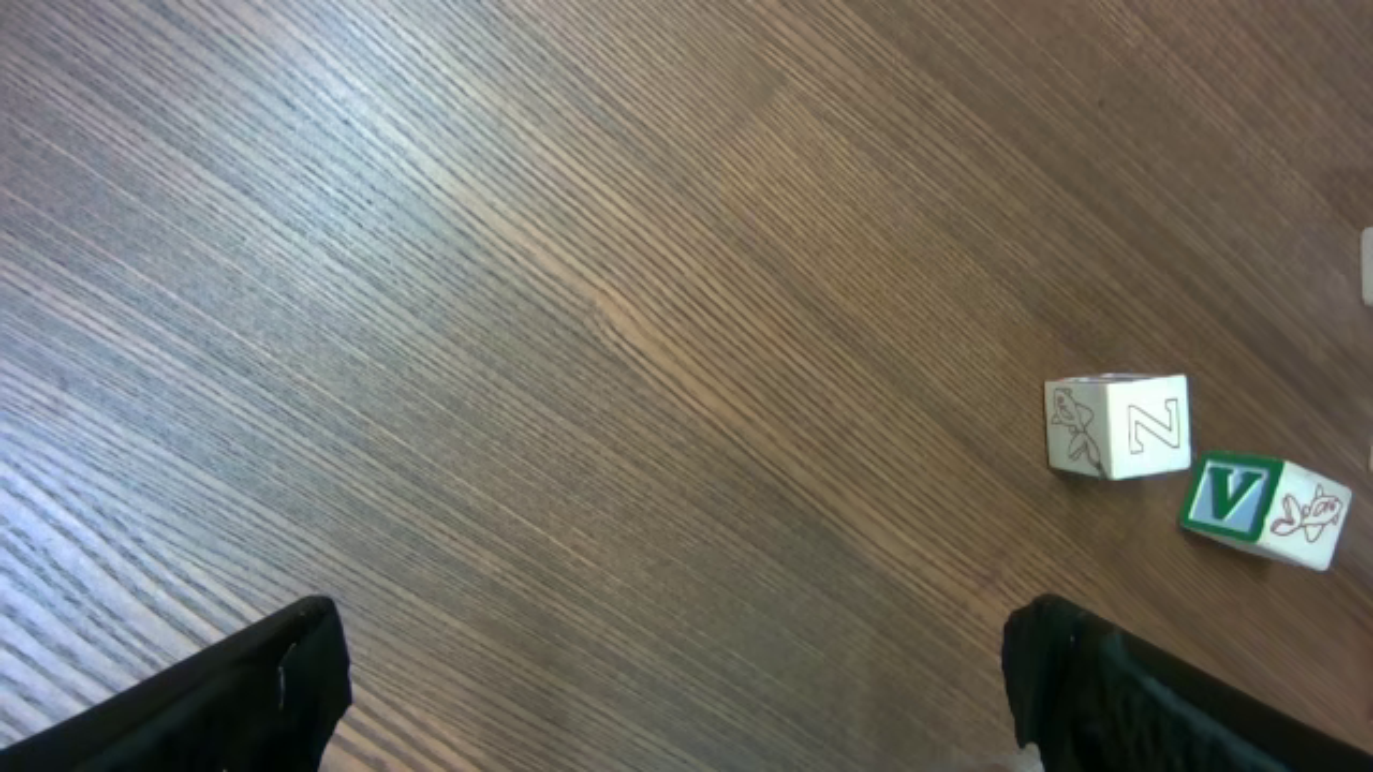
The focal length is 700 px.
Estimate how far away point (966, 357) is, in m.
0.23
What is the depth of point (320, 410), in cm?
19.6
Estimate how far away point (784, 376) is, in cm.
22.3
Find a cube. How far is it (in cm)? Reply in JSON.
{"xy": [1118, 429], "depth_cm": 21.2}
